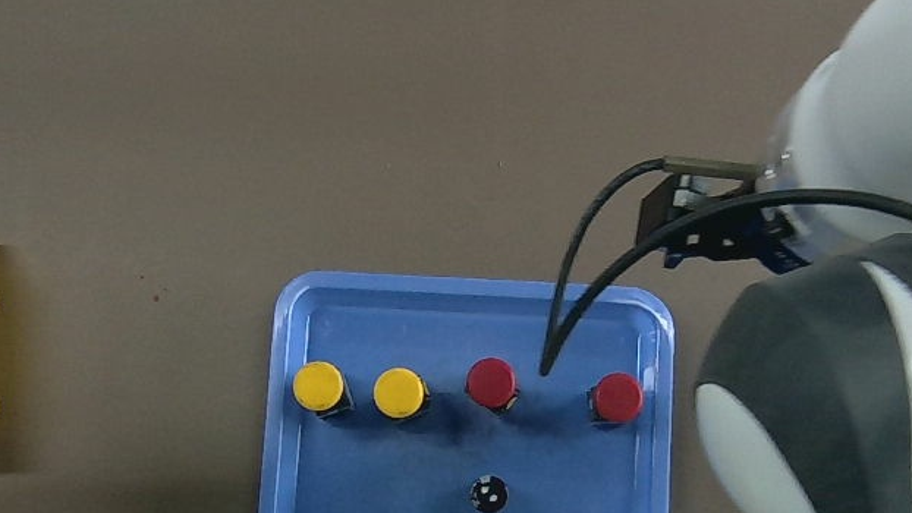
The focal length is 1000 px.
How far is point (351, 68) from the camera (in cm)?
88.9
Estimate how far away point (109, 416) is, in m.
0.85
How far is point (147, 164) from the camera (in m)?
0.88
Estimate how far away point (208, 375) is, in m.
0.86
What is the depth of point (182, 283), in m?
0.87
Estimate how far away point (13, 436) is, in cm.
84.6
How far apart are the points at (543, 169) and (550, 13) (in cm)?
14.1
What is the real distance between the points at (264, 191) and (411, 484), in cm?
28.8
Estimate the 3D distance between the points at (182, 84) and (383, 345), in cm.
29.5
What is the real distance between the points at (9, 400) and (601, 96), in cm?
57.4
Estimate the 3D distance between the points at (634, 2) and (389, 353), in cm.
38.1
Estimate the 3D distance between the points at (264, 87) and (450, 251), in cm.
22.1
